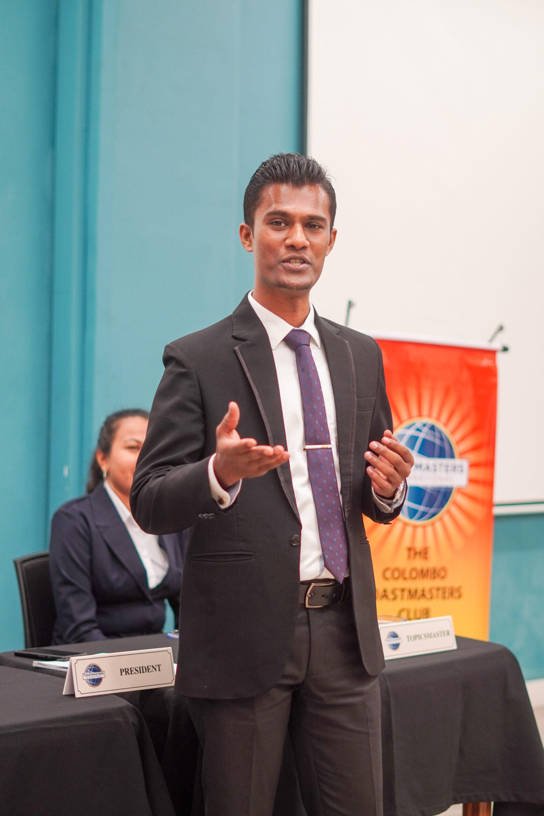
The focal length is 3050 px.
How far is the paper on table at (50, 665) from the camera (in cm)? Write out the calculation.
Edge pixels: (32, 665), (68, 666)
Real size: about 6.2 cm
Apparent size = sqrt((68 - 32)^2 + (666 - 665)^2) = 36 px
Depth = focal length * real size / apparent size = 3050 * 6.2 / 36 = 525.3 cm
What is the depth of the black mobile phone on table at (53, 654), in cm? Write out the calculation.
Edge pixels: (13, 653), (84, 654)
Real size: about 12.4 cm
Apparent size = sqrt((84 - 13)^2 + (654 - 653)^2) = 71 px
Depth = focal length * real size / apparent size = 3050 * 12.4 / 71 = 532.7 cm
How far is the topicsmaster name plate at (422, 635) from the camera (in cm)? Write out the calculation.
Edge pixels: (381, 641), (454, 629)
Real size: about 13.1 cm
Apparent size = sqrt((454 - 381)^2 + (641 - 629)^2) = 74 px
Depth = focal length * real size / apparent size = 3050 * 13.1 / 74 = 539.9 cm
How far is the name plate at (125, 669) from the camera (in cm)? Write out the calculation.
Edge pixels: (65, 679), (173, 669)
Real size: about 18.1 cm
Apparent size = sqrt((173 - 65)^2 + (679 - 669)^2) = 108 px
Depth = focal length * real size / apparent size = 3050 * 18.1 / 108 = 511.2 cm
